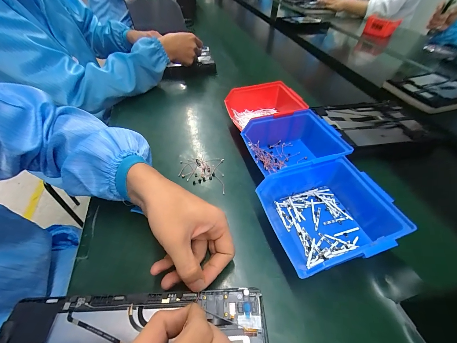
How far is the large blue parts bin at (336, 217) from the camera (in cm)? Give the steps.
Edges: (283, 248), (392, 198)
Physical size ≈ 15.6 cm
Size in pixels = √((392 − 283)² + (248 − 198)²) = 120 px
Focal length ≈ 200 px
Depth = focal length × physical size ÷ size in pixels = 200 × 15.6 ÷ 120 = 26.0 cm
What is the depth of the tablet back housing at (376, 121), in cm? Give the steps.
Edges: (312, 107), (427, 135)
Physical size ≈ 25.6 cm
Size in pixels = √((427 − 312)² + (135 − 107)²) = 118 px
Depth = focal length × physical size ÷ size in pixels = 200 × 25.6 ÷ 118 = 43.4 cm
